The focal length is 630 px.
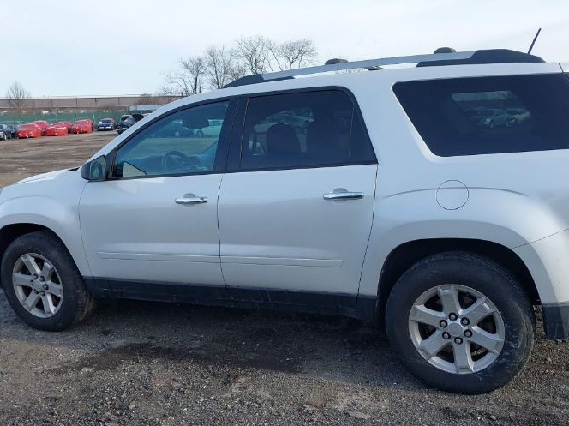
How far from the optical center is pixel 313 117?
409 centimetres

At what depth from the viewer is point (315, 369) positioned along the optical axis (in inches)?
163

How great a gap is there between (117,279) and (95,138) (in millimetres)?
46898

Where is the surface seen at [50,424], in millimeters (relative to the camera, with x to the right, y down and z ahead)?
(-1305, 1185, 3538)

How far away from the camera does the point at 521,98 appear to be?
11.7ft

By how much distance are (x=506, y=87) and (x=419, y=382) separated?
1.85 m

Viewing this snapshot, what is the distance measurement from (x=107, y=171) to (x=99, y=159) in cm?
12

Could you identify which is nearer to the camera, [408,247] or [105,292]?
[408,247]

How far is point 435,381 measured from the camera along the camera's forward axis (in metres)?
3.67

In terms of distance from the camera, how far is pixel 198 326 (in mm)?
5068

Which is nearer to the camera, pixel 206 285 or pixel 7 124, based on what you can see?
pixel 206 285

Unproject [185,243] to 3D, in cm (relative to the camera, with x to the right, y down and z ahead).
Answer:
(-69, 21, 439)

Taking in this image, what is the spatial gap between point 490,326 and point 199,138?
2377 millimetres

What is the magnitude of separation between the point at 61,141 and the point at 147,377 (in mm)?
45646

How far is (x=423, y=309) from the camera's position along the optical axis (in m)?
3.65

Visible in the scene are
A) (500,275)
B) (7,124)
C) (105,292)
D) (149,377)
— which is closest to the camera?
(500,275)

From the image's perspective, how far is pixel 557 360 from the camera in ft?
13.3

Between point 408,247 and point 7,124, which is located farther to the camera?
point 7,124

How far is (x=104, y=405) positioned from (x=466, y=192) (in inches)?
96.1

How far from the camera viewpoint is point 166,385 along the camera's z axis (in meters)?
3.98

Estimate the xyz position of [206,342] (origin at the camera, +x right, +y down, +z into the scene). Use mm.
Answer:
(-585, 967, 4696)

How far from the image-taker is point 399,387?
151 inches

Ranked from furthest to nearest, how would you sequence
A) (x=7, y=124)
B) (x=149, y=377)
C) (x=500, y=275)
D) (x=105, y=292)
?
(x=7, y=124)
(x=105, y=292)
(x=149, y=377)
(x=500, y=275)
